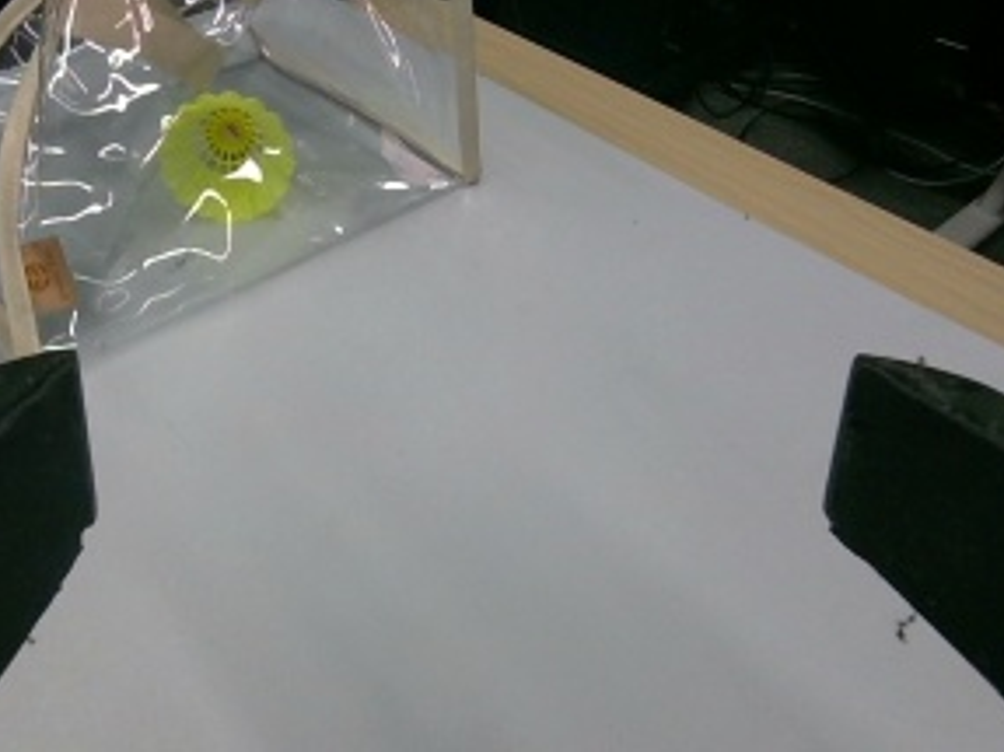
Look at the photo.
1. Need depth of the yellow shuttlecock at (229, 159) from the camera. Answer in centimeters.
In camera coordinates, the yellow shuttlecock at (229, 159) has a depth of 37.9 centimeters.
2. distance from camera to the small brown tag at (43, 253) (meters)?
From the lens, the small brown tag at (43, 253) is about 0.320 meters away.
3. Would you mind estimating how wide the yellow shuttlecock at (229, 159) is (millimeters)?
The yellow shuttlecock at (229, 159) is approximately 65 millimeters in width.
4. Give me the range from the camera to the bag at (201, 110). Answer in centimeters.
The bag at (201, 110) is at a depth of 37.1 centimeters.
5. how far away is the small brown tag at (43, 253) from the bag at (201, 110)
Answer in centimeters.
The real-world distance between the bag at (201, 110) and the small brown tag at (43, 253) is approximately 10.5 centimeters.
